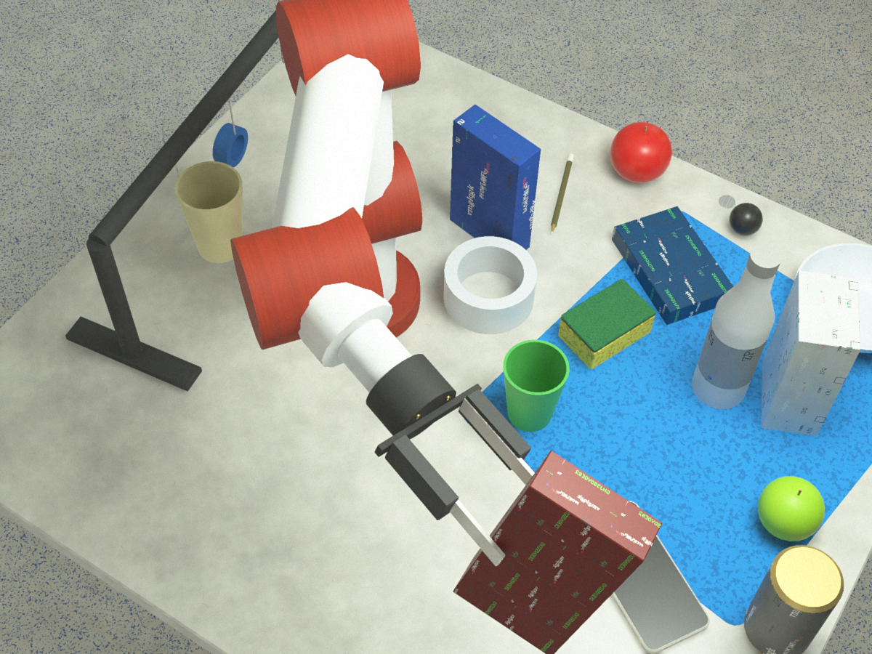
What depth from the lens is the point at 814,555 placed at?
1147 mm

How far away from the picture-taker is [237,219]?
1.371 metres

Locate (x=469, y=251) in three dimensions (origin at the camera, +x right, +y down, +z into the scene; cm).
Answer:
(3.9, -8.7, 144.5)

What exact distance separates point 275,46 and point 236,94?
0.532ft

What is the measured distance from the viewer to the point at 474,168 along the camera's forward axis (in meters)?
1.423

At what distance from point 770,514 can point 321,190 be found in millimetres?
562

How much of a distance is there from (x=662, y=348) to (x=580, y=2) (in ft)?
5.116

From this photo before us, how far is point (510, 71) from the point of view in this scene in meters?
2.664

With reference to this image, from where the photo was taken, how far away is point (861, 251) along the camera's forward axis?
1.465 metres

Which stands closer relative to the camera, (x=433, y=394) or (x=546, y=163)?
(x=433, y=394)

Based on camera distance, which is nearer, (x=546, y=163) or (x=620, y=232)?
(x=620, y=232)

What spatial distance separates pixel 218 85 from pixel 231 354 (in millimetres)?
297

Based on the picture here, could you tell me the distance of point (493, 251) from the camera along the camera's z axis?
1.458m

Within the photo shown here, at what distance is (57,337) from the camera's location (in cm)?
142.6

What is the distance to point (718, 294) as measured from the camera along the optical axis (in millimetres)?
1440

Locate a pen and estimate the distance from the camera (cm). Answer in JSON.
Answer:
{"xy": [562, 192], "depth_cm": 155.4}

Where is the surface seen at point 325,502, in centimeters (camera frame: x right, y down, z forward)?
(-11.5, 18.3, 130.9)

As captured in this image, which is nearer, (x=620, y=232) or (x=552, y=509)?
(x=552, y=509)
